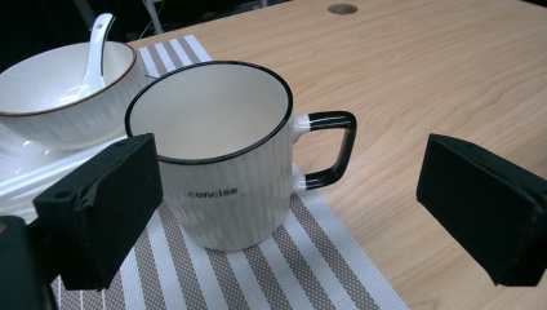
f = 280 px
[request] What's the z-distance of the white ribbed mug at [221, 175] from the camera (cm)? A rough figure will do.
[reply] 14 centimetres
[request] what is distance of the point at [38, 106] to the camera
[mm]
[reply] 264 millimetres
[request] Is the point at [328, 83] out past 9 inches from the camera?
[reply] yes
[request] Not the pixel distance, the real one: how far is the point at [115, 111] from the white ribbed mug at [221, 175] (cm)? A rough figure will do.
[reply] 14 centimetres
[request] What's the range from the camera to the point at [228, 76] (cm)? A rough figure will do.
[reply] 18 centimetres
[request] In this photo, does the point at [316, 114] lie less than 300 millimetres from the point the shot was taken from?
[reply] yes
